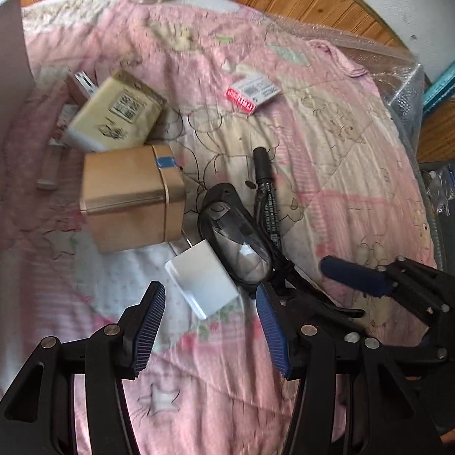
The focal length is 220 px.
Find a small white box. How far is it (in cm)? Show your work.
Pixel: (201, 277)
Opposite edges: (183, 251), (220, 309)
Size in the image = √((220 − 183)² + (309 − 251)²) = 69 px
Physical size ≈ 4.2 cm
Depth = focal length × physical size / size in the image = 220 × 4.2 / 69 = 13.4 cm
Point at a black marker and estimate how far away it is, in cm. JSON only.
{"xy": [266, 193], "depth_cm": 18.0}
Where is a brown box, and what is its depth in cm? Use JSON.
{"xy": [132, 197], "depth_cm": 10.3}
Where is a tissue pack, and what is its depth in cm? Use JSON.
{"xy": [117, 110], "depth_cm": 13.2}
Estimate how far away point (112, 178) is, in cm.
10.3
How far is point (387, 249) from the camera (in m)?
0.239
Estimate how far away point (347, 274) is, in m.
0.140
